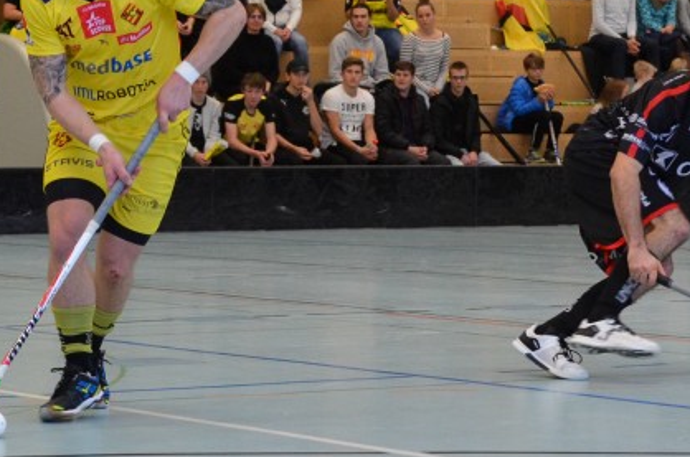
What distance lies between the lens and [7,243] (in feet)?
54.4

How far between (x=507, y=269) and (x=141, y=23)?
7.47 m

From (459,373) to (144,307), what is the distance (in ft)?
10.2

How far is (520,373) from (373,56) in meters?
11.8

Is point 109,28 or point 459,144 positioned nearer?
point 109,28

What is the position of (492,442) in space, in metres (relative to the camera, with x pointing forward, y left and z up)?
(6.58, -0.40, -0.59)

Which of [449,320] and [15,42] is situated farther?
[15,42]

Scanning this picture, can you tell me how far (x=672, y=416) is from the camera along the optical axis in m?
7.20

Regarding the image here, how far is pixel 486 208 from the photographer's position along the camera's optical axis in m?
19.6

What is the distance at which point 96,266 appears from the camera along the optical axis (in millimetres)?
7219

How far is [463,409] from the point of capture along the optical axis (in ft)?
24.1

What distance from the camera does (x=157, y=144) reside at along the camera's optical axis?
7073 millimetres

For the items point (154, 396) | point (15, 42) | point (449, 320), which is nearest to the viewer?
point (154, 396)

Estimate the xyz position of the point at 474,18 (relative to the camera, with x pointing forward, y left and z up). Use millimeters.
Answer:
(22601, -1229, 1988)

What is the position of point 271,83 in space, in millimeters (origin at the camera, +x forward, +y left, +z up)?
(19446, 600, 1187)

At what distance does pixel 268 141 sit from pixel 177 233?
1.34m

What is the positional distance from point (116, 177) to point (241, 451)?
2.90ft

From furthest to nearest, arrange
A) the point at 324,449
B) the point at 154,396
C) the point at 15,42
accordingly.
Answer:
the point at 15,42 > the point at 154,396 > the point at 324,449

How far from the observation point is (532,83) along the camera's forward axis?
21.1 m

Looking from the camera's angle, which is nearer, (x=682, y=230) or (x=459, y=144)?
(x=682, y=230)

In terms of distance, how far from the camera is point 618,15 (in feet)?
72.7

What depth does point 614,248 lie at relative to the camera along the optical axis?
8.70 metres

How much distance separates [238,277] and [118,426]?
21.0 ft
